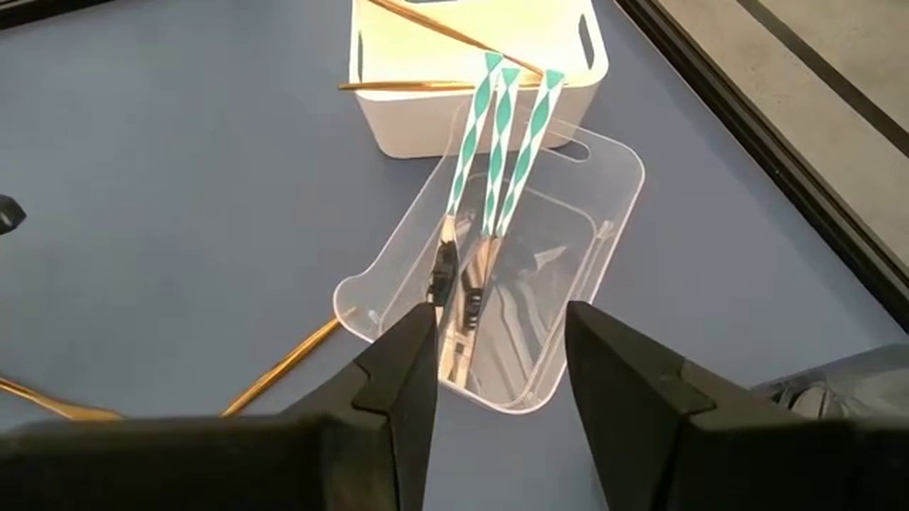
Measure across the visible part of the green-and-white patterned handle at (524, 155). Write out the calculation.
Physical size ≈ 12.0 cm
Edges: (495, 235), (556, 71)
Size in the image = √((556 - 495)² + (235 - 71)²) = 175 px
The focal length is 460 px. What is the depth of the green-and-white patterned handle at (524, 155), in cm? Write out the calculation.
Depth = focal length × physical size / size in the image = 460 × 12.0 / 175 = 31.5 cm
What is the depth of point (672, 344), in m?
0.332
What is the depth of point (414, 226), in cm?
38.1
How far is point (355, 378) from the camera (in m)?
0.069
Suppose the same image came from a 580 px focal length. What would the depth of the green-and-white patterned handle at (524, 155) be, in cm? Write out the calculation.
Depth = focal length × physical size / size in the image = 580 × 12.0 / 175 = 39.8 cm
